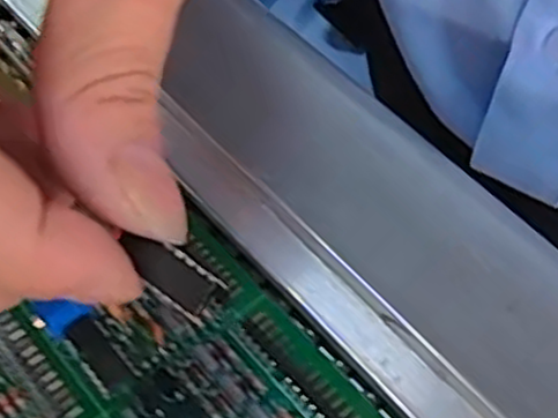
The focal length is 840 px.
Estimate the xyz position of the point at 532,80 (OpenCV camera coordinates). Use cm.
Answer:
(6.2, -3.1, 20.6)

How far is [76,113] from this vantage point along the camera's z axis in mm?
133

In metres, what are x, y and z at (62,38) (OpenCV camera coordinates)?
(-0.034, -0.027, 0.136)

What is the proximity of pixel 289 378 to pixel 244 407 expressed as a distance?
1.1cm

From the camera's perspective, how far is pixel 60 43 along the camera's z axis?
13.6 cm

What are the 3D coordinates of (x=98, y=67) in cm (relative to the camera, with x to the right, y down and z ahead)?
(-2.8, -2.2, 13.4)

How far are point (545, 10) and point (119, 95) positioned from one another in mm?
104

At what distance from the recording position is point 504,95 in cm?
21.4

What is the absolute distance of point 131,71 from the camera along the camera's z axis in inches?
5.37

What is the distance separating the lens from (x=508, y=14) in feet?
0.650

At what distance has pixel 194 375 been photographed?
16.9 centimetres

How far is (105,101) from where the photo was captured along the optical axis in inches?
5.29

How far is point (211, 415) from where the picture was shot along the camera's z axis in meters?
0.165

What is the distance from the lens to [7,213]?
11.6 cm
